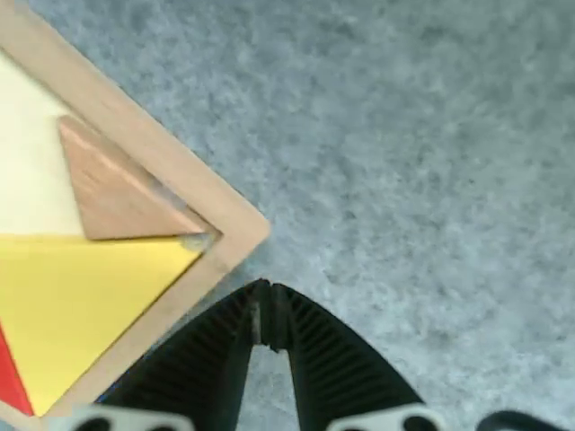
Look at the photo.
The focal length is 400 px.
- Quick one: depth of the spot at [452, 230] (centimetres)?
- 12.5 cm.
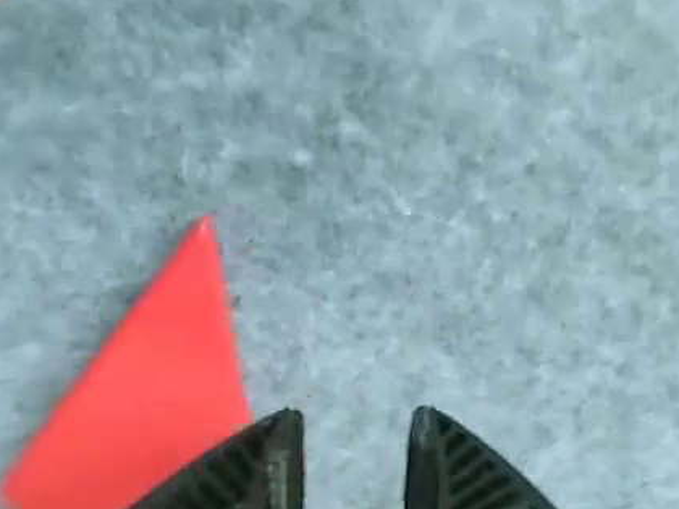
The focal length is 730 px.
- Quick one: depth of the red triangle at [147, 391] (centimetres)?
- 14.0 cm.
